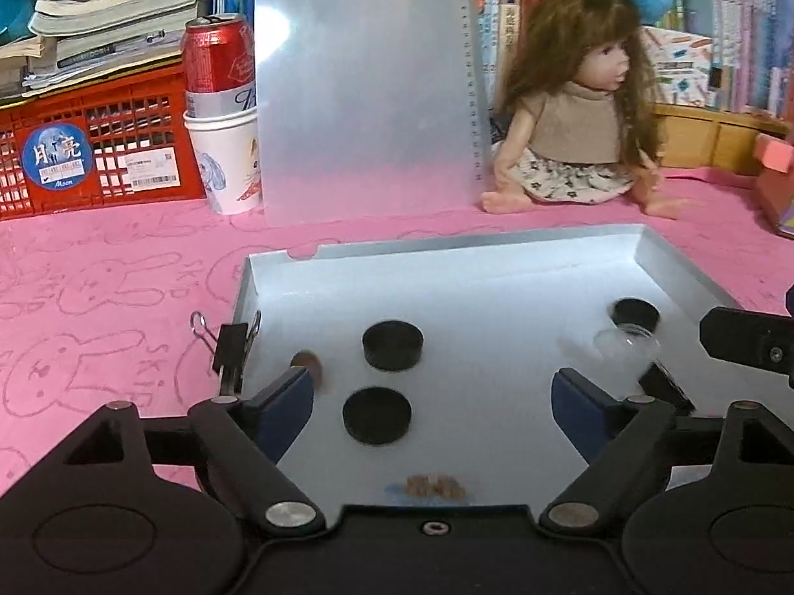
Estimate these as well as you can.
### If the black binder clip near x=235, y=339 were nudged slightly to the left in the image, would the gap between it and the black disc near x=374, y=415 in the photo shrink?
no

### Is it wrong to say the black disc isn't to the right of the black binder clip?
yes

